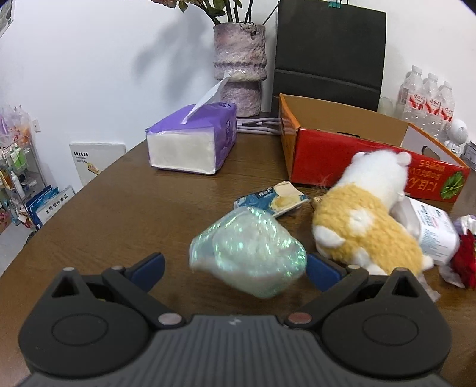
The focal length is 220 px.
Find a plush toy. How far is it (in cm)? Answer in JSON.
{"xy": [354, 230], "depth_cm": 14.1}
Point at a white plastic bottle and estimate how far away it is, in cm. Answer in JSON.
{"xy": [410, 104], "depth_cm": 41.6}
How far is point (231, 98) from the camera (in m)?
0.509
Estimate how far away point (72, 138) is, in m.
0.877
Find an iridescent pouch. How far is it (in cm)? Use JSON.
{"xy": [245, 249], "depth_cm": 12.5}
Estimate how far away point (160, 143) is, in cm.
28.0
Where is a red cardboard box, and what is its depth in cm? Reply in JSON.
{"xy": [323, 133], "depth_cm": 22.5}
